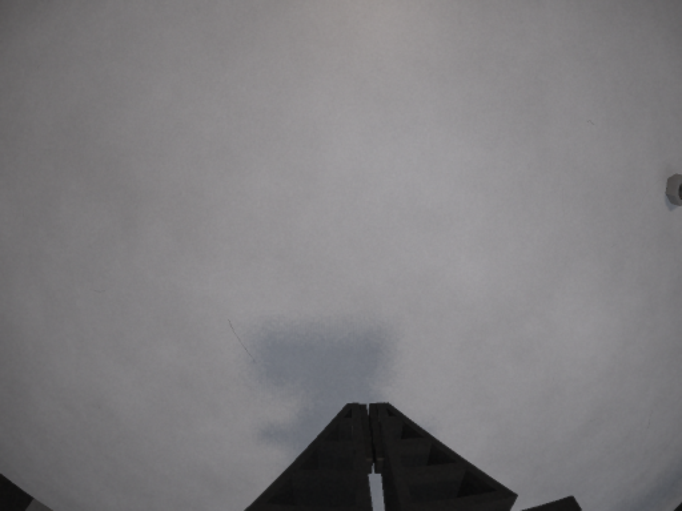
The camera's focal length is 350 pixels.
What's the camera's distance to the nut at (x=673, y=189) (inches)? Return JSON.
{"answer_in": 5}
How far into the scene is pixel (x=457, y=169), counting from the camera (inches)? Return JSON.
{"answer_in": 6}
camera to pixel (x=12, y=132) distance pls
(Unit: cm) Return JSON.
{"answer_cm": 13}
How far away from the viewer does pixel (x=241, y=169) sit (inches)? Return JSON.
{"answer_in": 6}
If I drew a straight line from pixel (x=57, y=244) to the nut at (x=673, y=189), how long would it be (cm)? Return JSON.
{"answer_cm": 35}
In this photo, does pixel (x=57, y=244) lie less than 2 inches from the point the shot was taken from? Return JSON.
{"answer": false}
